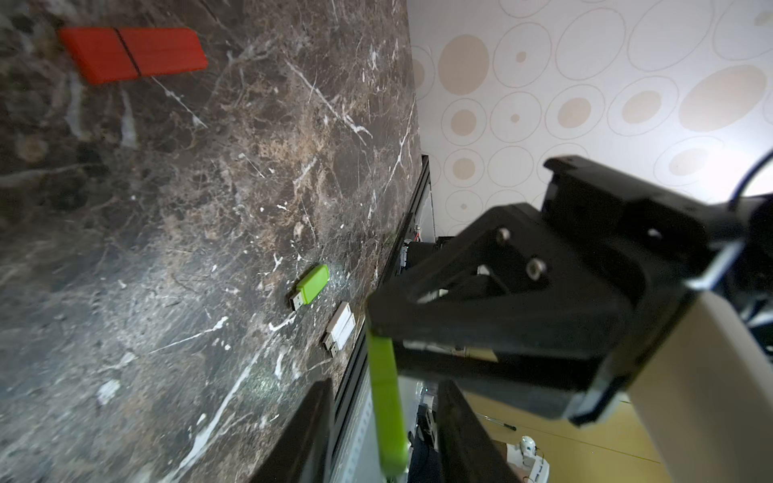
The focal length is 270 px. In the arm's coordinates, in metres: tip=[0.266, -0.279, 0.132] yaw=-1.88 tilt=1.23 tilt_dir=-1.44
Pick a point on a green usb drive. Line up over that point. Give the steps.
Green usb drive: at (391, 417)
Going straight down, the gripper lands at: (162, 341)
Gap right in the picture ≈ -0.015 m (measured in the arm's xy plane; from this camera angle, the point appears right of the landing spot)
Gap up in the picture ≈ 0.005 m (measured in the arm's xy plane; from this camera angle, the point appears below the landing spot)
Picture right, in the arm's axes = (cos(yaw), sin(yaw)) = (cos(-1.88), sin(-1.88)) = (-0.304, -0.953)
Picture up, in the arm's axes = (-sin(yaw), cos(yaw)) = (0.953, -0.304)
Move = gap right * picture right + gap up * picture up = -0.015 * (-0.304, -0.953) + 0.005 * (0.953, -0.304) = (0.009, 0.013) m
Target = tip + move = (0.266, -0.279) + (0.009, 0.013) = (0.275, -0.266) m
Distance to move = sqrt(0.009^2 + 0.013^2) = 0.016 m
Already lined up (within 0.02 m)? 0.016 < 0.02, so yes
